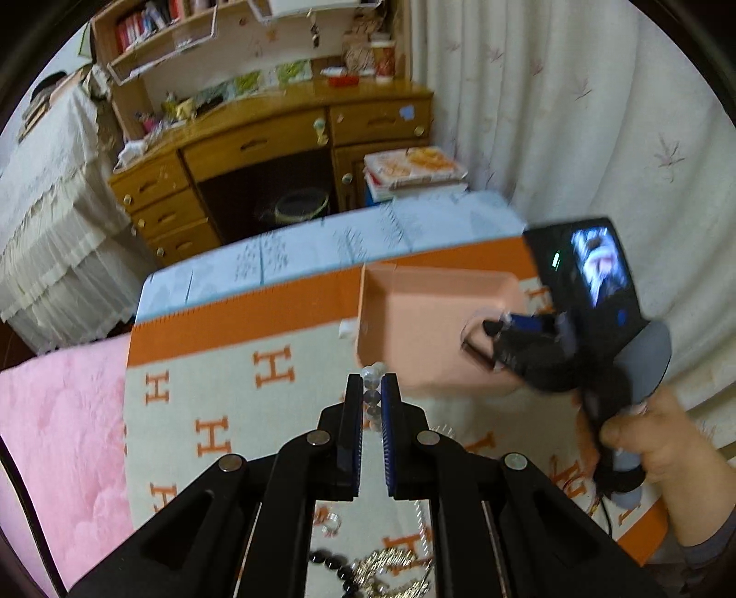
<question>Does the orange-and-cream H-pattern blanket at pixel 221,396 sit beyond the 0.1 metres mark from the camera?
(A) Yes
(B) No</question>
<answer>(A) Yes</answer>
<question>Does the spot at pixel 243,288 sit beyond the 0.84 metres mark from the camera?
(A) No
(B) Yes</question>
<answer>(A) No</answer>
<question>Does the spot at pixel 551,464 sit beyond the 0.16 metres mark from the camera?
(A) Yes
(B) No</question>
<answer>(A) Yes</answer>
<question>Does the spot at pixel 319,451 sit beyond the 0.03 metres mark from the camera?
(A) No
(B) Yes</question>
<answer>(B) Yes</answer>
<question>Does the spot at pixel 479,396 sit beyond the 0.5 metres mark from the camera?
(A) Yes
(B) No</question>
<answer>(B) No</answer>
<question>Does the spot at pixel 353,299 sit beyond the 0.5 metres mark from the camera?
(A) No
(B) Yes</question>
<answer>(A) No</answer>
